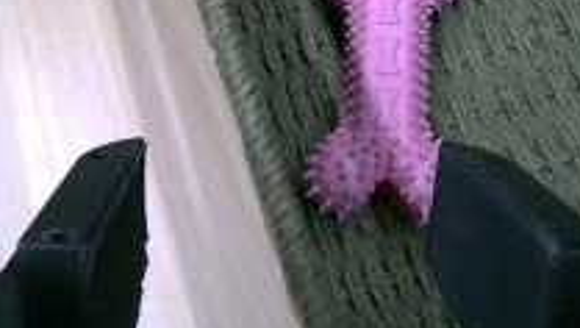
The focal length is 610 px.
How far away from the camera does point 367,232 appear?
24.2 centimetres

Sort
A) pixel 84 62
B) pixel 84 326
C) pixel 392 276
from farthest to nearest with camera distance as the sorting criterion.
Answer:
pixel 84 62 → pixel 392 276 → pixel 84 326

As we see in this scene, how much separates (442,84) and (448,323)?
94mm

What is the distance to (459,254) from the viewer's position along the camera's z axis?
0.095 m

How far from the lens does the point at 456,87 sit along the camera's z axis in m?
0.254

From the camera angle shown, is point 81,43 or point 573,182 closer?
point 573,182

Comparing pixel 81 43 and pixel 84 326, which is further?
pixel 81 43

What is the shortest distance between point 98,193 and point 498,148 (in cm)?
19.8

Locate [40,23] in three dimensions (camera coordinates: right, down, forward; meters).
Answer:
(-0.120, -0.067, 0.276)

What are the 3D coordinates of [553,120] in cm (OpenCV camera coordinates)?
(10.3, -1.7, 24.8)

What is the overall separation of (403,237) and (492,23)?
0.098 m

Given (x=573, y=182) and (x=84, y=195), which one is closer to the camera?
(x=84, y=195)

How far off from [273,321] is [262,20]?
0.128 metres

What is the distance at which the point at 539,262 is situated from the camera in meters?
0.075

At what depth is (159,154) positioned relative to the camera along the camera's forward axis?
0.258 meters

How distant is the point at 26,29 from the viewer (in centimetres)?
27.6

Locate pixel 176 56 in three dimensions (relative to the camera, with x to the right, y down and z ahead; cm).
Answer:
(-5.2, -4.8, 26.8)

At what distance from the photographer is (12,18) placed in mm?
277

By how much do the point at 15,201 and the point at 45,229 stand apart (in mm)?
207

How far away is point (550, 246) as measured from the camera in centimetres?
7.4

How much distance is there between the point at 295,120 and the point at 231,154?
30 millimetres

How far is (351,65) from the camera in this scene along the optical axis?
23.3 centimetres

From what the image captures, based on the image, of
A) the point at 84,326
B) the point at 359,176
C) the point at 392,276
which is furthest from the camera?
the point at 392,276
